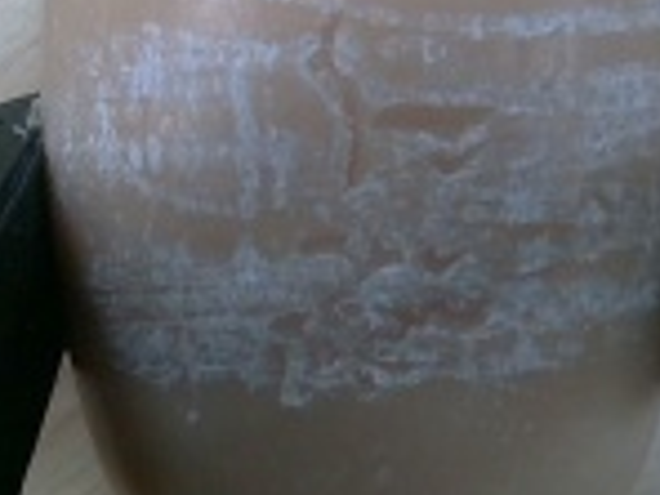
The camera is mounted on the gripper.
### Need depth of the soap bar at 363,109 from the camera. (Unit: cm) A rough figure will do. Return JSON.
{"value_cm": 7}

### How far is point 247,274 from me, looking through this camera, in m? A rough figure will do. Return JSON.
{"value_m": 0.07}

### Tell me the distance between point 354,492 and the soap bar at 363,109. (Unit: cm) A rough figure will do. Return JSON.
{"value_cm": 3}

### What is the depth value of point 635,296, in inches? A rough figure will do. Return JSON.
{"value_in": 3}

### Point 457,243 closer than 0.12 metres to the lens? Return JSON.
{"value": true}

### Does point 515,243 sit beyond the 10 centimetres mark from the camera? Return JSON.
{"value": false}

